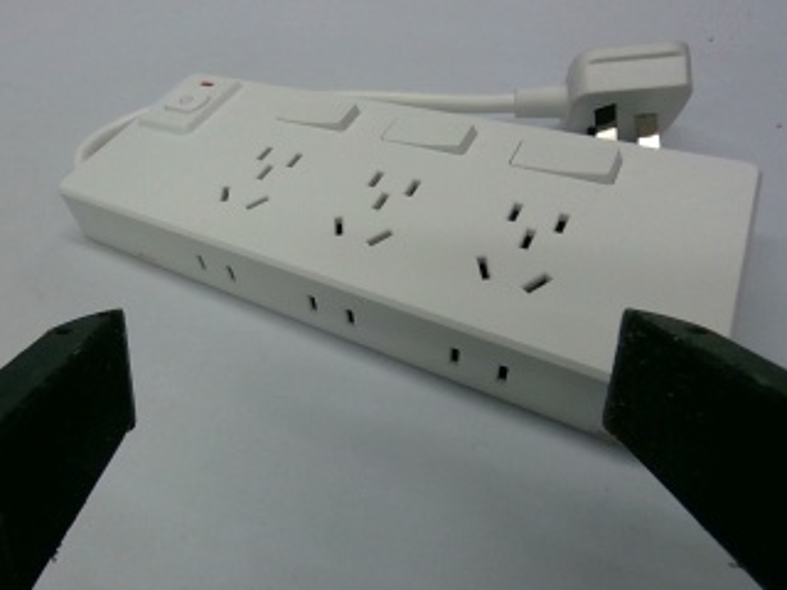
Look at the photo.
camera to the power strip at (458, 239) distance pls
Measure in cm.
Around 14.9 centimetres.
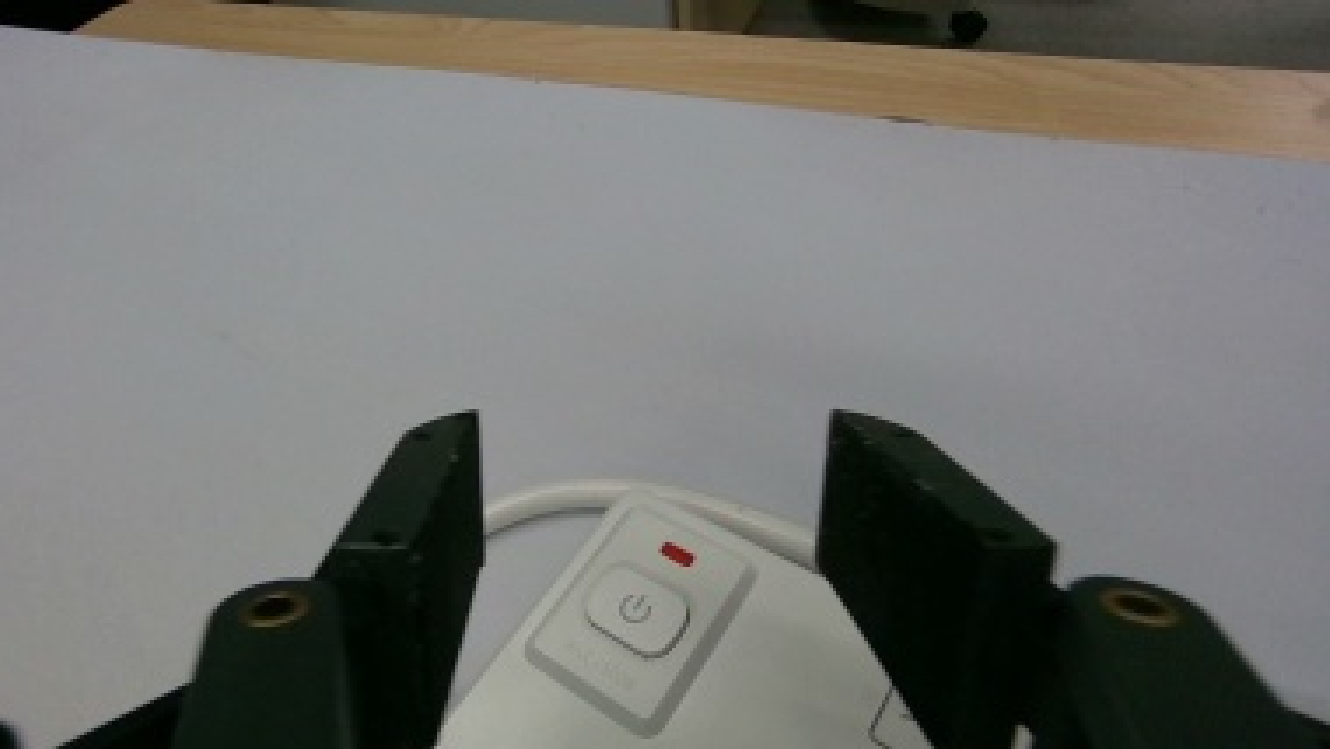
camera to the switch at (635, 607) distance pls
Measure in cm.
Around 14.0 centimetres.
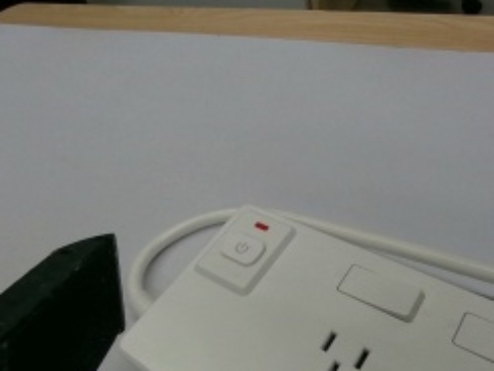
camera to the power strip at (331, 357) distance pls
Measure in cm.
Around 14.9 centimetres.
